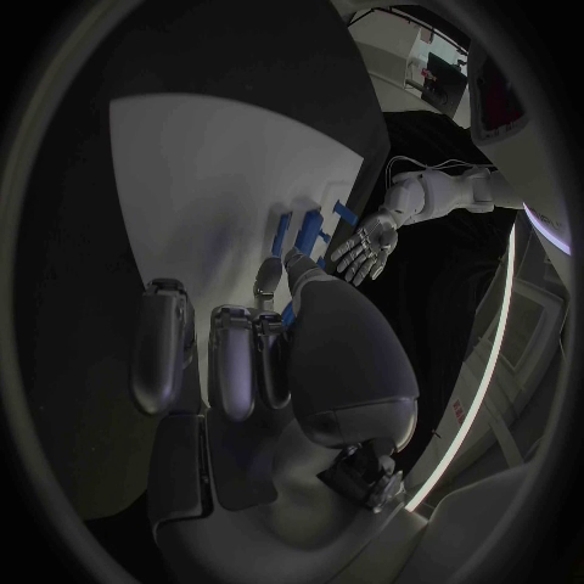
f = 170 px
Input: Of the spot at pixel (360, 192) and the spot at pixel (213, 125), is the latter farther from the camera?
Output: Nope.
Input: Of the spot at pixel (348, 168) and the spot at pixel (248, 243), is the latter farther from the camera?
Output: Nope.
Input: Of the spot at pixel (147, 203) and the spot at pixel (278, 138), is the latter farther from the camera?
Output: Yep.
Input: quick q: the spot at pixel (229, 162) under 20cm from the cam?
Output: Yep.
